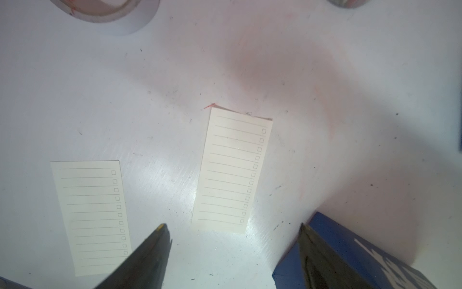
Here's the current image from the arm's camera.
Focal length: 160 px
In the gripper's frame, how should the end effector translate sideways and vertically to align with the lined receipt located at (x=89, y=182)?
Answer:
Left: 16.0 centimeters and down: 3.1 centimeters
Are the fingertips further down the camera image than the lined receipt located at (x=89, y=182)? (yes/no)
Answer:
Yes
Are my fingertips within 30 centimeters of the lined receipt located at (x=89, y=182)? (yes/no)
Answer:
Yes
